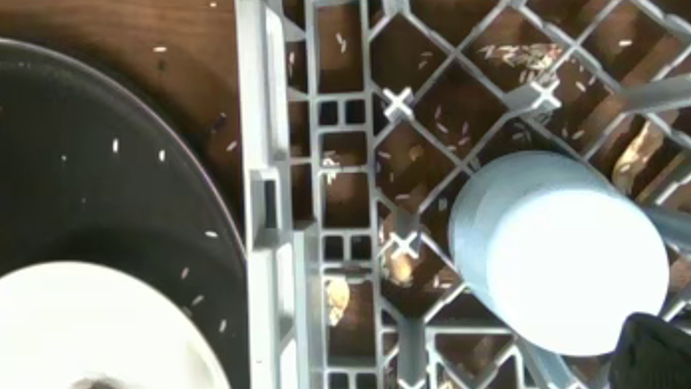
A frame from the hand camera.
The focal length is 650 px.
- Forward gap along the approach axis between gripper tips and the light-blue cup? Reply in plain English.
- That'd be 101mm.
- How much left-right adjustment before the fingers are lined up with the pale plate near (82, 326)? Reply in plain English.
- 115mm left, approximately.
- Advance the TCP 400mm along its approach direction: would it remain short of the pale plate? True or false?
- False.
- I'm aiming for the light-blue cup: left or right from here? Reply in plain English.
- The answer is right.
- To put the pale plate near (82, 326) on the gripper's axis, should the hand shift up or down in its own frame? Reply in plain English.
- You'd move down.
